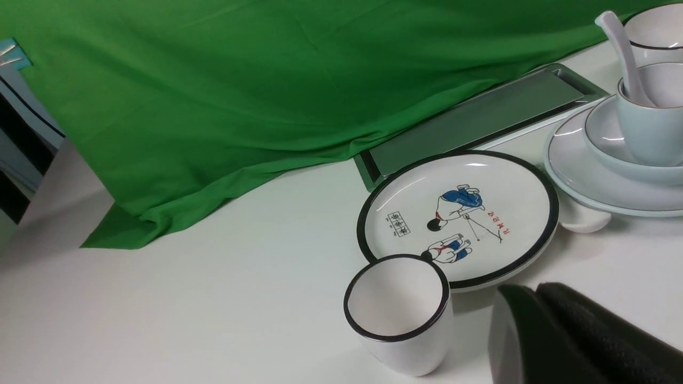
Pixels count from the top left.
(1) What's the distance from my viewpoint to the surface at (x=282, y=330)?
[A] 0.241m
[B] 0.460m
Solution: B
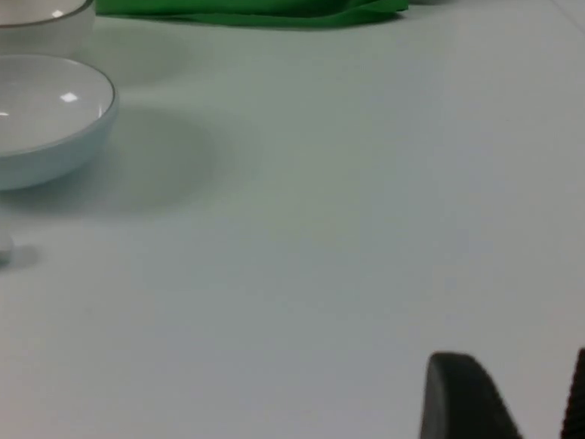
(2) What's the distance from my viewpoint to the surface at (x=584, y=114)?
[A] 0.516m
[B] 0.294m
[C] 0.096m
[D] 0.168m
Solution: A
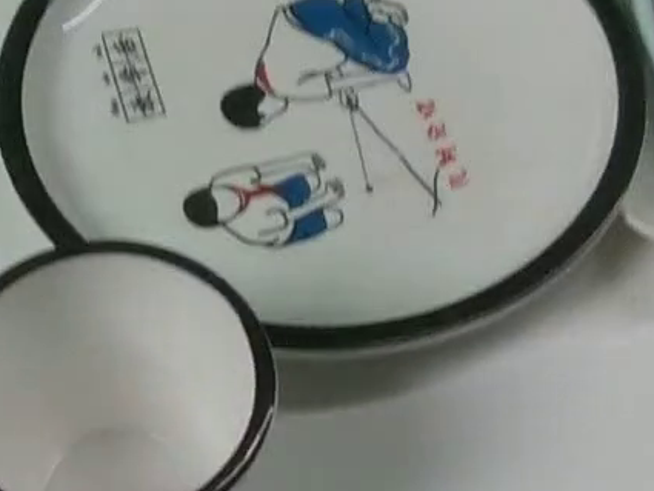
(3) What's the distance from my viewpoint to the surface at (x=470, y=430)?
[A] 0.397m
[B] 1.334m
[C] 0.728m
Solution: A
